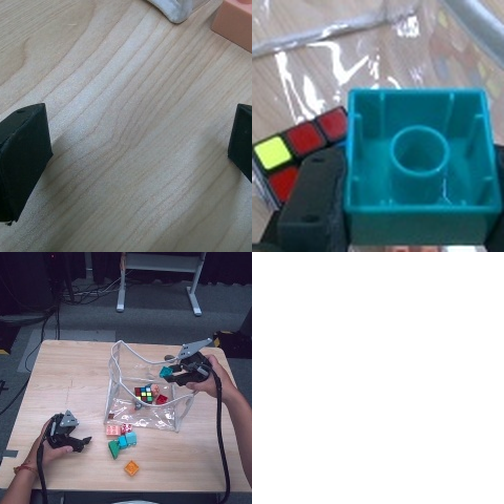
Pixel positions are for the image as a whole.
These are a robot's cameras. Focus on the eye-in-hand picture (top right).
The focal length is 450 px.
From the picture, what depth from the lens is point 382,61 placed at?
1.105ft

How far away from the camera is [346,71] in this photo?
328mm

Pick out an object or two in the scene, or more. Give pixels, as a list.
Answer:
- teal block (419, 167)

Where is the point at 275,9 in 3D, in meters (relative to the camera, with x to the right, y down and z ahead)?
(-0.076, -0.087, 0.344)

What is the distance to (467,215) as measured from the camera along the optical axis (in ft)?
0.28

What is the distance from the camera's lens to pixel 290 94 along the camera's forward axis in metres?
0.31

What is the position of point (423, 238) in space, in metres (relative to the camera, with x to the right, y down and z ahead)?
(0.010, 0.023, 0.093)

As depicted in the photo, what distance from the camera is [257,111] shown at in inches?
11.92

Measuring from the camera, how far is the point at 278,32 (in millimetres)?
335

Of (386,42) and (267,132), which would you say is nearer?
(267,132)

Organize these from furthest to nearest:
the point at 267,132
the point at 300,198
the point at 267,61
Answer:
1. the point at 267,61
2. the point at 267,132
3. the point at 300,198

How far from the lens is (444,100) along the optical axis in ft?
0.33

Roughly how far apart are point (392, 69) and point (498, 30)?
0.23 meters

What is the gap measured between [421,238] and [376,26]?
276 millimetres

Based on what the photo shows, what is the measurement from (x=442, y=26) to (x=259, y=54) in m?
0.14

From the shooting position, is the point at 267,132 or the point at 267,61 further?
the point at 267,61

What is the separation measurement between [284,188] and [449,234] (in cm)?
14.3

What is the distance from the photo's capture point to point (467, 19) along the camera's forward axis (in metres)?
0.11
